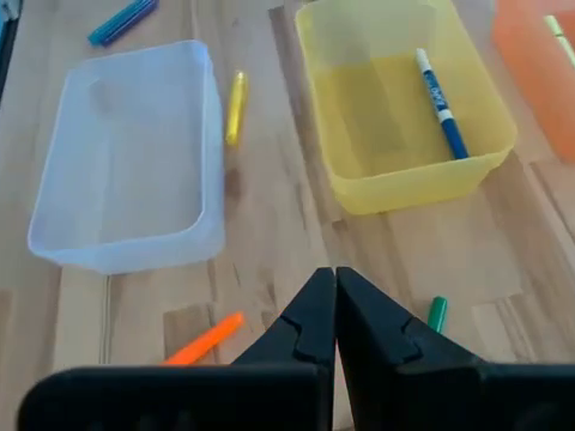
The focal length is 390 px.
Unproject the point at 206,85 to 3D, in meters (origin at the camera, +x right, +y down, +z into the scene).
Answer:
(-0.065, -0.105, 0.317)

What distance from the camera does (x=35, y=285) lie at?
328 millimetres

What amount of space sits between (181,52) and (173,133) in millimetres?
76

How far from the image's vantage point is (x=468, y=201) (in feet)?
0.979

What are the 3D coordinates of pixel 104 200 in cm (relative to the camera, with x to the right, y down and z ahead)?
(-16.4, -1.3, 35.4)

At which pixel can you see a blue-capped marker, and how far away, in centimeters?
[436, 87], 33.7 centimeters

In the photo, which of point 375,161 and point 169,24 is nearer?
point 375,161

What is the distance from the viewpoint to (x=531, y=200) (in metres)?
0.291

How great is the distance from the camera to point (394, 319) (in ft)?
0.237

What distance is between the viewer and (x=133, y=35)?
1.513 feet

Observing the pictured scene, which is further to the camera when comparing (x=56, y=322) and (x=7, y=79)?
(x=7, y=79)

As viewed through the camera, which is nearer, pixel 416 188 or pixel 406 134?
pixel 416 188

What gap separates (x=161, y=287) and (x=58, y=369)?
0.307 ft

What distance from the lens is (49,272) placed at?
1.089 feet

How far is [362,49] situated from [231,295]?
0.257 m

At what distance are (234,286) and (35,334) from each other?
0.162m

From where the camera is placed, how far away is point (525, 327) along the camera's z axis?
9.92 inches

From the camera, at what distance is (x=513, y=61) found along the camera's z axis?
34.0 cm
